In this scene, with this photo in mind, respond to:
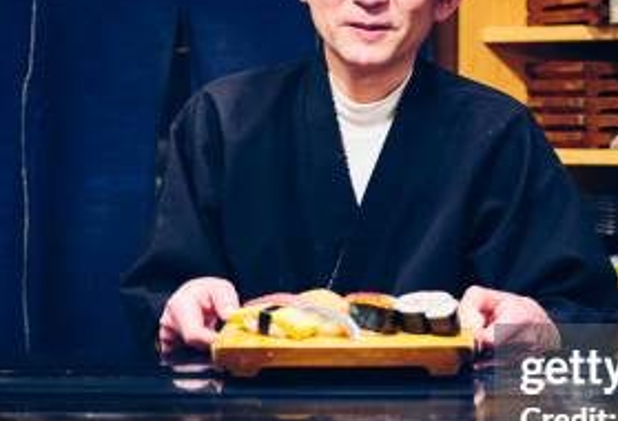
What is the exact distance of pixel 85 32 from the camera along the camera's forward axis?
16.6 ft

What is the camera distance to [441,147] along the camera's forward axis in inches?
127

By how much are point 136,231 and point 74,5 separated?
2.91 feet

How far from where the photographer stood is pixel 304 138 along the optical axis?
3.27m

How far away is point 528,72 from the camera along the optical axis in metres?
4.72

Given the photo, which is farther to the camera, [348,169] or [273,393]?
[348,169]

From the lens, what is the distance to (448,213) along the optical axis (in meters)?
3.16

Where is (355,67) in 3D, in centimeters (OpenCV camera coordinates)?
(11, -34, 316)

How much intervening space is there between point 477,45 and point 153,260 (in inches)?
78.9

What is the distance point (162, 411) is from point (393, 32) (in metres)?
1.45

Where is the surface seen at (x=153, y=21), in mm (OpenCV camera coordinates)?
(-583, -714, 5010)

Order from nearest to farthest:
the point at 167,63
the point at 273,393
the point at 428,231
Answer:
the point at 273,393, the point at 428,231, the point at 167,63

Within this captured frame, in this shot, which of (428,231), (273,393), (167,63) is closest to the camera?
(273,393)

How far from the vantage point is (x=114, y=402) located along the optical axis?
1.89 metres

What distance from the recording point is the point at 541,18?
4590 millimetres

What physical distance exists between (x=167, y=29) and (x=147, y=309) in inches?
86.5

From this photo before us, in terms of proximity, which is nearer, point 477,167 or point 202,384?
point 202,384

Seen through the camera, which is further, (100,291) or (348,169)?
(100,291)

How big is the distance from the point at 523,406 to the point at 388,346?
254mm

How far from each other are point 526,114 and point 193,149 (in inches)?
33.2

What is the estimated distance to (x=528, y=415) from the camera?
1830 mm

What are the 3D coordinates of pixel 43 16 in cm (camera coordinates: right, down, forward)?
(-101, -73, 505)

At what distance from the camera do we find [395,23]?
10.1 feet
